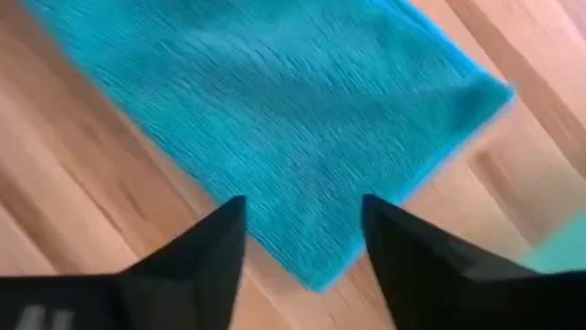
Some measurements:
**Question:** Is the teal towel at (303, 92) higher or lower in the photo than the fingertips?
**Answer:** The teal towel at (303, 92) is higher in the photo.

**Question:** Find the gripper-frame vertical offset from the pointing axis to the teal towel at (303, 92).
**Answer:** The gripper should go 26 millimeters up.

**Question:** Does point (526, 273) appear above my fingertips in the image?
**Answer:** No.

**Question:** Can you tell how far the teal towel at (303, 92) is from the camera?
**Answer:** Estimated at 172 millimeters.

